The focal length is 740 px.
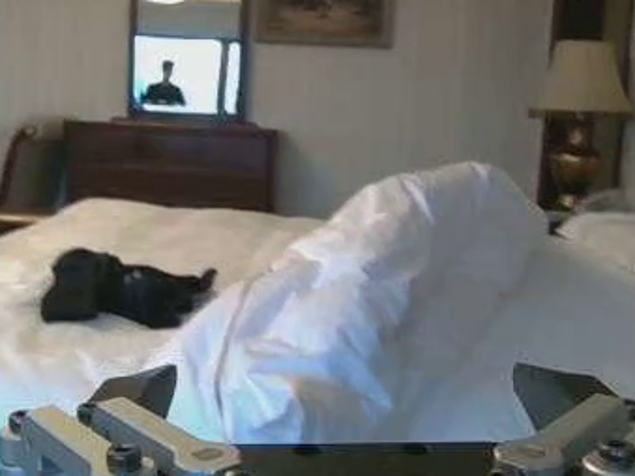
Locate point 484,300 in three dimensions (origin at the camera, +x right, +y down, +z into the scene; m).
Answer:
(0.310, 0.116, 1.383)

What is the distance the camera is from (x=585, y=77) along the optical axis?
3.005m

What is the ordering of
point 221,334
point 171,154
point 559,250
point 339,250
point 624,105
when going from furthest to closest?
point 171,154 → point 624,105 → point 559,250 → point 339,250 → point 221,334

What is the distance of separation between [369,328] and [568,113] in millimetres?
2513

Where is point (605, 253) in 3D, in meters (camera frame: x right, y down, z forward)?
(0.865, 0.047, 2.227)

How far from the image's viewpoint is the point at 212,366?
0.815m

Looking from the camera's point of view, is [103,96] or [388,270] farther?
[103,96]

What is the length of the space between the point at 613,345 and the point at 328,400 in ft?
2.493

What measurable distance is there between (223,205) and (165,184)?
0.336 meters

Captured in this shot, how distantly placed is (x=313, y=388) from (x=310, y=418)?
0.039 meters

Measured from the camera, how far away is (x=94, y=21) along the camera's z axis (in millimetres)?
4345

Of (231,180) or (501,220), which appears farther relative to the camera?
(231,180)

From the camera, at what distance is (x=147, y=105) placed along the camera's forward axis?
4.390m

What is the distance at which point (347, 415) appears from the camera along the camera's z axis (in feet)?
2.466

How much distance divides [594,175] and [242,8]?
2.284 meters

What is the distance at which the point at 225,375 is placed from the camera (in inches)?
30.44

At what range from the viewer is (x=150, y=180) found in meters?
4.005

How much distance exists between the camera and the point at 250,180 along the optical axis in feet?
13.120

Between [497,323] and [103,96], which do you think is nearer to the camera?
[497,323]

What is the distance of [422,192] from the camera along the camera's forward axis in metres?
1.129

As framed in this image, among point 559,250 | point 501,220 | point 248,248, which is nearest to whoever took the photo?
point 501,220

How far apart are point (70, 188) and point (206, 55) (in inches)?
44.20

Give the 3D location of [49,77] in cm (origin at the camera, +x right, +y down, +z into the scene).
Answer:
(-161.9, -96.9, 439.7)
